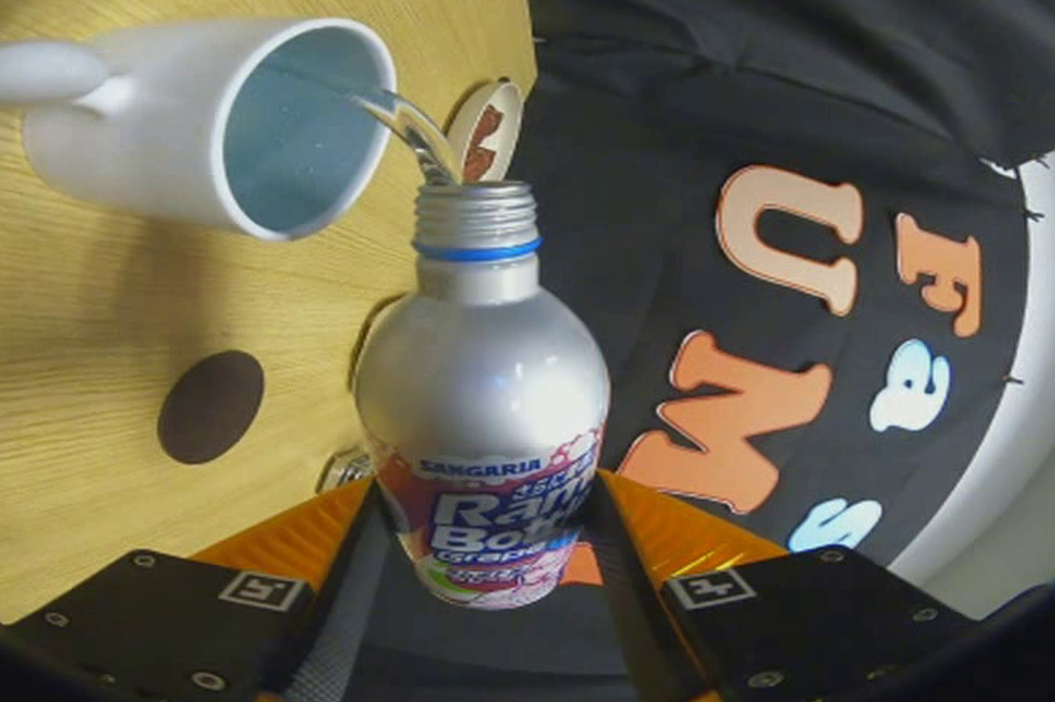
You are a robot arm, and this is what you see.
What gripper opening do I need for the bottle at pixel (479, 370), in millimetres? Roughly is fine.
About 61 mm.

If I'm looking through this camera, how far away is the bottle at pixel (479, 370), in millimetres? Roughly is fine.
Maybe 102 mm.

